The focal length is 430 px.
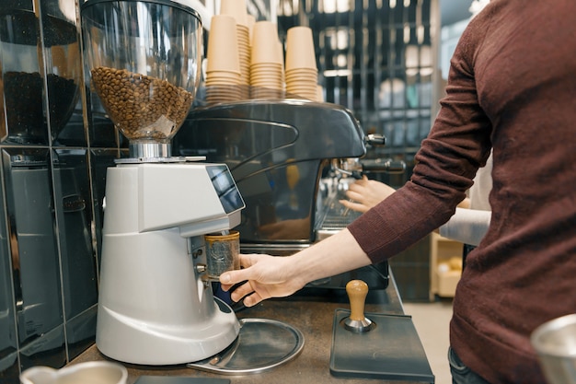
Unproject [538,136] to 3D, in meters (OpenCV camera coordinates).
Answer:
(0.29, -0.06, 0.50)

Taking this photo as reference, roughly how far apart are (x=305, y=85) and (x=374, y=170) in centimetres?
50

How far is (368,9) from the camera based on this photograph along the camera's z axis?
3.08m

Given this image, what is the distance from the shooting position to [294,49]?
1.50 meters

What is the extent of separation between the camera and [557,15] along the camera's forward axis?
50cm

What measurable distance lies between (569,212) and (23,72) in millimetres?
766

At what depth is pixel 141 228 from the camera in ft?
2.19

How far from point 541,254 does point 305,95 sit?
108 centimetres

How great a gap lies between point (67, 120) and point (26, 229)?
213mm

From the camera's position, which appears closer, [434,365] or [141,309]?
[141,309]

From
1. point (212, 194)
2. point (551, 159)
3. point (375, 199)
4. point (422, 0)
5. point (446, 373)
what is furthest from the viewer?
point (422, 0)

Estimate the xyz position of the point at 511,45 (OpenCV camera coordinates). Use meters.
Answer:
(0.27, -0.18, 0.53)

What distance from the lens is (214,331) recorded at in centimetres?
73

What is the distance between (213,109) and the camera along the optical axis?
991 millimetres

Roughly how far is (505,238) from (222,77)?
2.75 feet

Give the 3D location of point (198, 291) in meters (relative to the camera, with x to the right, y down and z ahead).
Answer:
(-0.15, 0.17, 0.72)

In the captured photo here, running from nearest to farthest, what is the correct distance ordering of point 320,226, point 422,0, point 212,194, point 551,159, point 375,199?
1. point 551,159
2. point 212,194
3. point 375,199
4. point 320,226
5. point 422,0

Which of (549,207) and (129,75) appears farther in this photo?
(129,75)

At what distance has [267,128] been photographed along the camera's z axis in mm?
961

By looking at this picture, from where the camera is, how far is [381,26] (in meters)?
3.06

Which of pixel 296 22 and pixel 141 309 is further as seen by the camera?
pixel 296 22

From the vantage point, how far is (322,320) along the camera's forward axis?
89 cm

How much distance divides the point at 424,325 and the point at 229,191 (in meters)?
2.53
